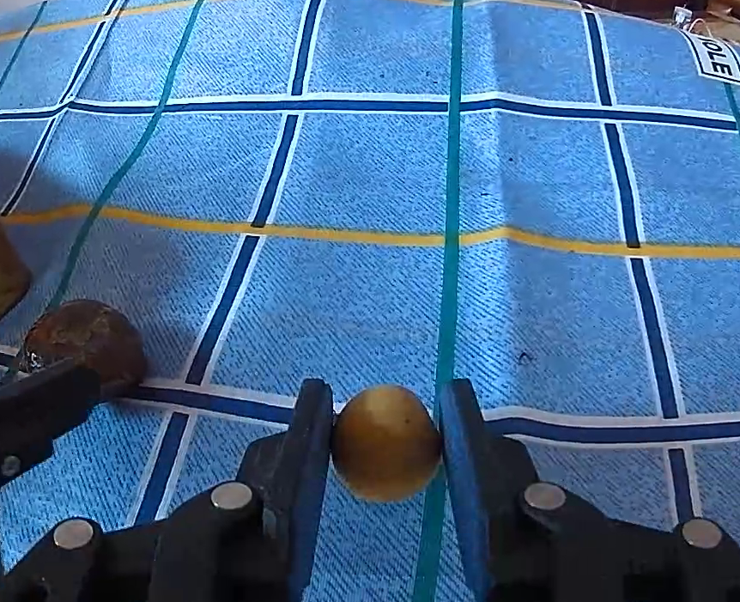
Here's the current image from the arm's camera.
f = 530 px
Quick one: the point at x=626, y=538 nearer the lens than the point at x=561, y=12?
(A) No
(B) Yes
(B)
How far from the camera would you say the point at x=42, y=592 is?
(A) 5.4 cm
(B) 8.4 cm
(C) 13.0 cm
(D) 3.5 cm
(A)
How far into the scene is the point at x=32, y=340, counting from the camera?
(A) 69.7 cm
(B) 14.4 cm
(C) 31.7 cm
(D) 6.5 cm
(B)
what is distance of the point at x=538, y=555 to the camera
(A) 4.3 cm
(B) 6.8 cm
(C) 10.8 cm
(B)
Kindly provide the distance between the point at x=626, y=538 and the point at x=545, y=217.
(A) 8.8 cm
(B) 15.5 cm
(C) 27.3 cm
(B)
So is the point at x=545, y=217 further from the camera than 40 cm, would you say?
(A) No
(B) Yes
(A)
